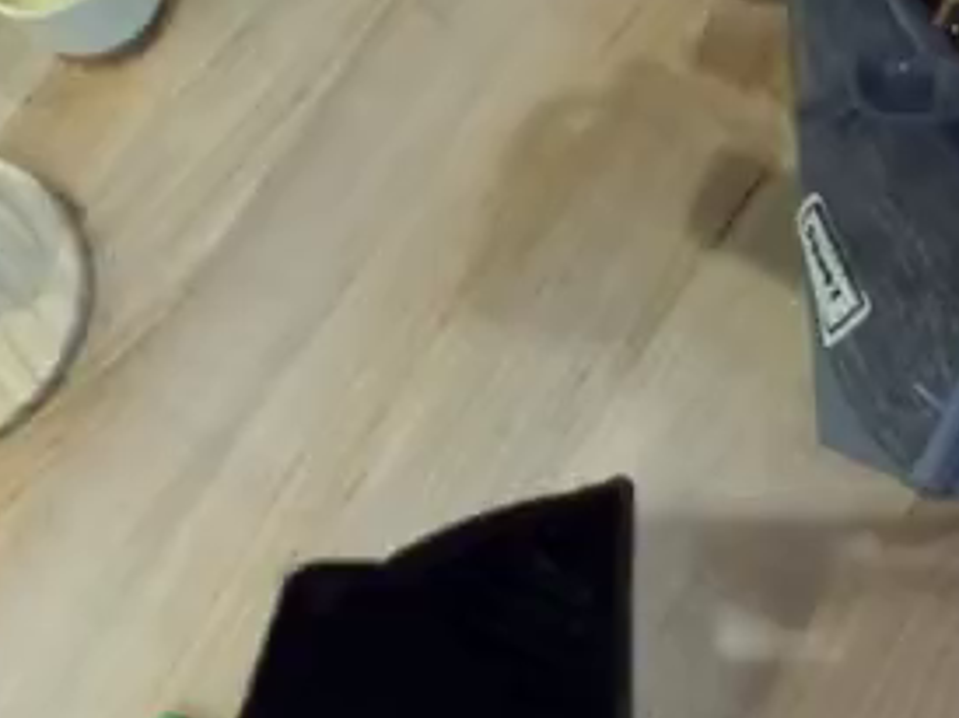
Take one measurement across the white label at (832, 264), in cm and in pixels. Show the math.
Physical span ≈ 3.7 cm
Endpoints: (817, 197), (848, 333)
Span in pixels = sqrt((848 - 817)^2 + (333 - 197)^2) = 139 px
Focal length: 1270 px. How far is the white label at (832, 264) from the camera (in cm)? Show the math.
Distance = focal length * physical span / span in pixels = 1270 * 3.7 / 139 = 33.8 cm
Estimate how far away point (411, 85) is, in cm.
41.3
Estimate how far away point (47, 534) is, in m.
0.40
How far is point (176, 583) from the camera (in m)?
0.39
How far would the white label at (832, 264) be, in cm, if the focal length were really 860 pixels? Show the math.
Distance = focal length * physical span / span in pixels = 860 * 3.7 / 139 = 22.9 cm
